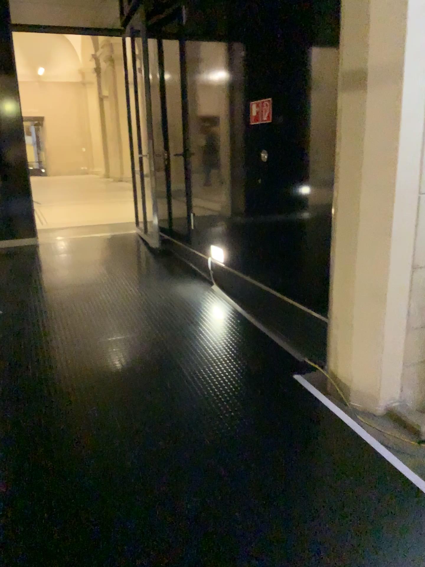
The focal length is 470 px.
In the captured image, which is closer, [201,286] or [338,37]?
[338,37]

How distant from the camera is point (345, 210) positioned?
2.58 meters

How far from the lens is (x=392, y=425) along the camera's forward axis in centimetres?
262

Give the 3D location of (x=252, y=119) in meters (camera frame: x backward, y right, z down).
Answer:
(-3.45, 0.30, -1.15)

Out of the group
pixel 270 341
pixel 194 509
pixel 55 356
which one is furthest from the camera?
pixel 270 341

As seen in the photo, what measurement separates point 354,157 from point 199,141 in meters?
2.43

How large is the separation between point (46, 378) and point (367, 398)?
1.90 metres

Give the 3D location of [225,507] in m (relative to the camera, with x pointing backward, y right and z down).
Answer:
(-1.93, 0.06, 0.94)

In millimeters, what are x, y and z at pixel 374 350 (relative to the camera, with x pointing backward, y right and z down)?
(-2646, 909, 406)

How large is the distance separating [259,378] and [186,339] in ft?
2.43

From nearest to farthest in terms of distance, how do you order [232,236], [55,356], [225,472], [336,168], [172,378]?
1. [225,472]
2. [336,168]
3. [172,378]
4. [55,356]
5. [232,236]

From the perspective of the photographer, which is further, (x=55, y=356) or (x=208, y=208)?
(x=208, y=208)

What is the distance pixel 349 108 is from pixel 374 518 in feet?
6.23

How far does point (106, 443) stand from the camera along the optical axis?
2303mm

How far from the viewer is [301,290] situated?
323cm

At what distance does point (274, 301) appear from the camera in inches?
137

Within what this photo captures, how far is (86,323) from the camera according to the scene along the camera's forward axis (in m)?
3.64

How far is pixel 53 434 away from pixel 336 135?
2.15 metres

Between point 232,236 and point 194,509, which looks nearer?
point 194,509

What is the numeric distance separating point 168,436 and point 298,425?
67 cm

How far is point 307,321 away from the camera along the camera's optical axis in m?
3.13

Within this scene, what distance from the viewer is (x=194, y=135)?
464 cm

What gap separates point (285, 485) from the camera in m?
2.04
